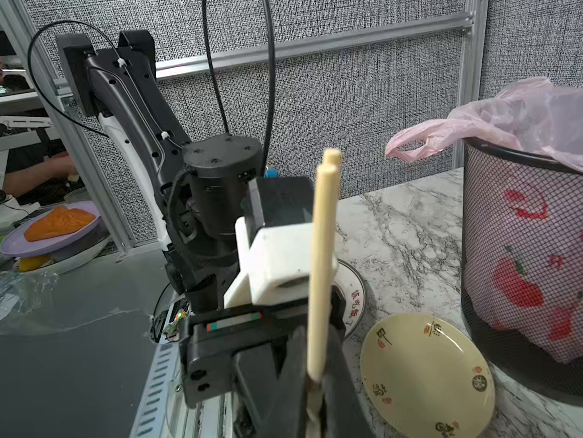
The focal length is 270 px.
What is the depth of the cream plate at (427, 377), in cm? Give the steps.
True size ≈ 15.2 cm
Edge pixels: (362, 375), (491, 375)
Size in the image = 491 − 362 = 129 px
Depth = focal length × true size ÷ size in the image = 270 × 15.2 ÷ 129 = 31.8 cm
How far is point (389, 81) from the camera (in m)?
0.77
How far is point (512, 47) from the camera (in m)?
0.69
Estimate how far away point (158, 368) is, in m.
0.41
